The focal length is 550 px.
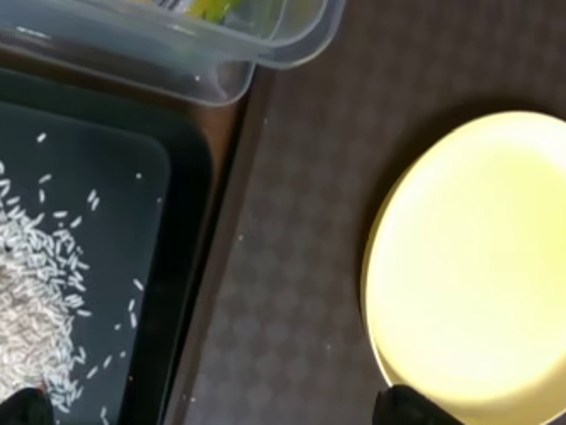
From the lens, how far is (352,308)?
0.31 meters

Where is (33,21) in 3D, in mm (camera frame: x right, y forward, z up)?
(-109, 228, 83)

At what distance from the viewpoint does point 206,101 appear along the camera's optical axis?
26.5cm

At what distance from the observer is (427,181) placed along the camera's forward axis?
32.0cm

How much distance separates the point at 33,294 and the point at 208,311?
0.282 feet

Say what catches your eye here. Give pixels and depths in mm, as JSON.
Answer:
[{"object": "round yellow plate", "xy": [497, 269], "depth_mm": 348}]

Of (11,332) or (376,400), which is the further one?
(376,400)

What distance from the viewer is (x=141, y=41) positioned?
0.25 meters

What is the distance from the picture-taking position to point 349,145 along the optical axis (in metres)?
0.30

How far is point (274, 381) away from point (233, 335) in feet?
0.12

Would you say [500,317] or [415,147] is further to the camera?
[500,317]

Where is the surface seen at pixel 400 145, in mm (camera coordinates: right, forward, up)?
(63, 314, 37)

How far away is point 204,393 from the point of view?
282 millimetres

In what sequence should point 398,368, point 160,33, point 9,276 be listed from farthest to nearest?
1. point 398,368
2. point 9,276
3. point 160,33

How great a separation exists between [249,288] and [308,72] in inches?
4.54

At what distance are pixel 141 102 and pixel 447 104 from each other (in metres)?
0.17

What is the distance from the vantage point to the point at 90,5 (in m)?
0.16

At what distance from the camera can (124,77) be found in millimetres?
249
